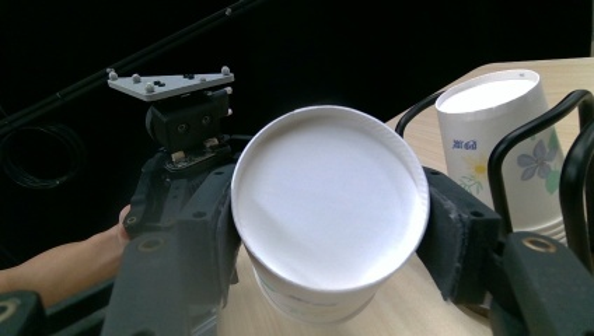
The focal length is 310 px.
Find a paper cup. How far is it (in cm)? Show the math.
Location: (331, 191)
Endpoints: (249, 144), (393, 271)
Size in the image = √((393 − 249)² + (271 − 144)²) = 192 px
Real size ≈ 5.1 cm
Distance = focal length × real size ÷ size in the image = 310 × 5.1 ÷ 192 = 8.2 cm
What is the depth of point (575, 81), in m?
0.383
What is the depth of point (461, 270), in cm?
7.4
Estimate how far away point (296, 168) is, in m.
0.087
